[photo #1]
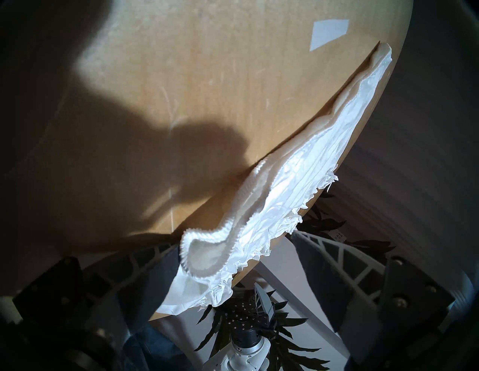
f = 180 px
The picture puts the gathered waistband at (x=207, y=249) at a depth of one hundred ten millimetres.
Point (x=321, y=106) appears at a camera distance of one hundred thirty-nine millimetres.
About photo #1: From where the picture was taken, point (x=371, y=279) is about sixty-one millimetres away.
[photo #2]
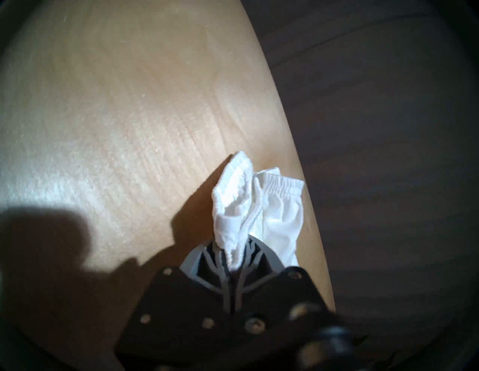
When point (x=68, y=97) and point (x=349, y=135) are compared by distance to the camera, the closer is point (x=68, y=97).
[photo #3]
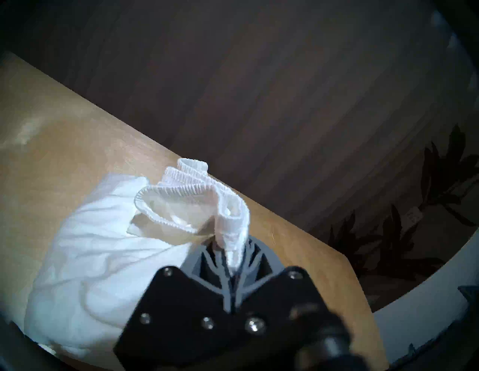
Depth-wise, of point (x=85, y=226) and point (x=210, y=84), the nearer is point (x=85, y=226).
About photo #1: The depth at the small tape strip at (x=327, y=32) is eighty-one millimetres.
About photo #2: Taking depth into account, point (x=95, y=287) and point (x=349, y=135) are eight hundred forty-one millimetres apart.
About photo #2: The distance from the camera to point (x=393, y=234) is six hundred ninety-three millimetres.
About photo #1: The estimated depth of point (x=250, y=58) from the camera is sixty-three millimetres.
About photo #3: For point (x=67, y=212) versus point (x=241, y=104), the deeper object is point (x=241, y=104).
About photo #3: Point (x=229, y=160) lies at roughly nine hundred seven millimetres from the camera.
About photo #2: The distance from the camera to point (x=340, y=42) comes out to five hundred seventy-seven millimetres.
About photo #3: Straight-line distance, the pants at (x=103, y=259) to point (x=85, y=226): thirty-nine millimetres.
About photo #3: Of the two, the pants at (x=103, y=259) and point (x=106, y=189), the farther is point (x=106, y=189).
